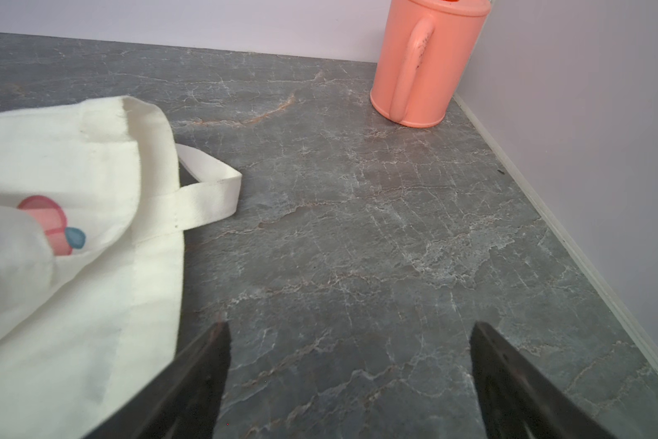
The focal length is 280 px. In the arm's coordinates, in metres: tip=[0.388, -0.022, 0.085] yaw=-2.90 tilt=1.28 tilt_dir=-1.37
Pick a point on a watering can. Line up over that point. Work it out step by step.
Watering can: at (426, 55)
Going straight down, the gripper lands at: (331, 395)
Gap right in the image ~ 0.075 m
Gap up in the image ~ 0.242 m
Image right, in the arm's axes = (cos(yaw), sin(yaw)) = (cos(-2.90), sin(-2.90)) = (-0.971, -0.239)
Image up, in the arm's axes = (-sin(yaw), cos(yaw)) = (0.239, -0.971)
Move = gap right * image right + gap up * image up = 0.075 * (-0.971, -0.239) + 0.242 * (0.239, -0.971) = (-0.015, -0.253) m
New position = tip + move = (0.388, -0.022) + (-0.015, -0.253) = (0.373, -0.275) m
Distance to move = sqrt((-0.015)**2 + (-0.253)**2) = 0.253 m
Lined up to begin with (within 0.02 m)? 0.253 >= 0.02, so no
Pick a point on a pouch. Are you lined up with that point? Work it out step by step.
Pouch: at (76, 199)
Going straight down, the gripper lands at: (331, 395)
Gap right in the image ~ -0.147 m
Gap up in the image ~ 0.070 m
Image right, in the arm's axes = (cos(yaw), sin(yaw)) = (cos(-2.90), sin(-2.90)) = (-0.971, -0.239)
Image up, in the arm's axes = (-sin(yaw), cos(yaw)) = (0.239, -0.971)
Move = gap right * image right + gap up * image up = -0.147 * (-0.971, -0.239) + 0.070 * (0.239, -0.971) = (0.159, -0.033) m
New position = tip + move = (0.388, -0.022) + (0.159, -0.033) = (0.547, -0.055) m
Distance to move = sqrt(0.159**2 + (-0.033)**2) = 0.162 m
Lined up (within 0.02 m)? 0.162 >= 0.02, so no
